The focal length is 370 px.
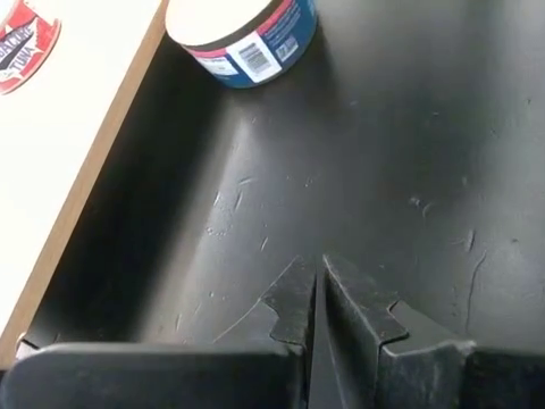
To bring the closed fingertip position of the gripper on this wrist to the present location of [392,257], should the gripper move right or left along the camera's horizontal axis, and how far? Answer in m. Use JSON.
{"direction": "right", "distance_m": 0.037}

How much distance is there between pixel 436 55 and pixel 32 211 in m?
0.24

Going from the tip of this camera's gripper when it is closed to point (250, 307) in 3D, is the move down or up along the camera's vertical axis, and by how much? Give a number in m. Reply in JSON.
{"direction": "down", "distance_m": 0.030}

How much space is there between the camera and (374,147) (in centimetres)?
18.1

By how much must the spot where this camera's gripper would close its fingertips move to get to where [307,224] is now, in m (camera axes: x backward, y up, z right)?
(-0.073, 0.010, 0.002)

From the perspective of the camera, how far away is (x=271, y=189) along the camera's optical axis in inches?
7.87

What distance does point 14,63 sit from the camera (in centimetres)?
26.9

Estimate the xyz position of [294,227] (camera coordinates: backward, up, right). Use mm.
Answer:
(-185, -12, 11)

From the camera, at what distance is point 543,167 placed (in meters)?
0.14

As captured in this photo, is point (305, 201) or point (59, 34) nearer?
point (305, 201)

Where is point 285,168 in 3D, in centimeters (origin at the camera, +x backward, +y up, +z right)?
(-20.1, 1.9, 0.7)

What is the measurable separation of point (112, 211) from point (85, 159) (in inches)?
1.99

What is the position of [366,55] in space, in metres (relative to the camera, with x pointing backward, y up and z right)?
(-0.204, 0.084, 0.053)

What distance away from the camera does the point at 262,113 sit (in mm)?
225

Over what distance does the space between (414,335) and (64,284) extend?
0.831 feet

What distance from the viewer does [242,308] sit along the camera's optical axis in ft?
0.60

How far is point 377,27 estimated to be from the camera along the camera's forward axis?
20.8 centimetres

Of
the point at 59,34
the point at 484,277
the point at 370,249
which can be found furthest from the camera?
the point at 59,34

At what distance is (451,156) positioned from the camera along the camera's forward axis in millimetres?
161

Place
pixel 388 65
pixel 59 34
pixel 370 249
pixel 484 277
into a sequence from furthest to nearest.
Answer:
pixel 59 34 > pixel 388 65 > pixel 370 249 > pixel 484 277

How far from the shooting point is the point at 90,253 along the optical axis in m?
0.25

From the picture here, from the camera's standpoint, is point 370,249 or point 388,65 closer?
point 370,249

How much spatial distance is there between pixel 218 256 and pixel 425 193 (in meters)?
0.11

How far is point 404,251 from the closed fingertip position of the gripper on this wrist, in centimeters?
6.2

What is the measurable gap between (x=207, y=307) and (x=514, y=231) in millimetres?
145

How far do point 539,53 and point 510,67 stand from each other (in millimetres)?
13

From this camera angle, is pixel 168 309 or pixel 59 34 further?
pixel 59 34
